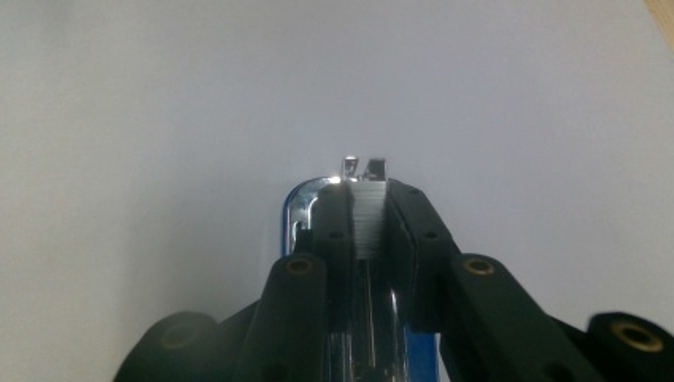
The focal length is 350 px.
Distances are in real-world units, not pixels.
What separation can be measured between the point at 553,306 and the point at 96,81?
0.232m

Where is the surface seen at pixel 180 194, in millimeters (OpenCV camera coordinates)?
(-67, 2, 149)

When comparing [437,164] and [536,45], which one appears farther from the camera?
[536,45]

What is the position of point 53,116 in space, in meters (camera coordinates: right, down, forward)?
(-0.132, -0.034, 0.159)

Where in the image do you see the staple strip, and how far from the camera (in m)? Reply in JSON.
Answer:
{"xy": [369, 217], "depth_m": 0.094}

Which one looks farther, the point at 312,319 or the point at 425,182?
the point at 425,182

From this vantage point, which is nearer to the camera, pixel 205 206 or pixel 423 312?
pixel 423 312

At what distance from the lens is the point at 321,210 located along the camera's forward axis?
0.087 metres

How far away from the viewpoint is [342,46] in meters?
0.187

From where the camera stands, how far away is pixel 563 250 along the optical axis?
0.493 ft

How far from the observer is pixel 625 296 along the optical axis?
5.68 inches

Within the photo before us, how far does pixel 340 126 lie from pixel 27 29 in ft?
0.560

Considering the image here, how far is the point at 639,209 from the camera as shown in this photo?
161 mm

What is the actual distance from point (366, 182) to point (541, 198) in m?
0.109

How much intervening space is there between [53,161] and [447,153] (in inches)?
7.03

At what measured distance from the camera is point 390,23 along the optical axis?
0.196 meters

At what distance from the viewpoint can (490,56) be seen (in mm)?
192

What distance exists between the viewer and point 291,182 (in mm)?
154
